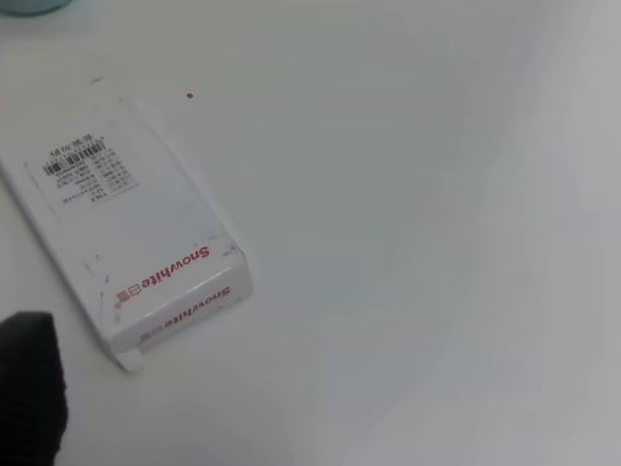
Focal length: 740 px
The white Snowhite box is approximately 7.0 cm in width.
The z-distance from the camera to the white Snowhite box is 34.5 cm.
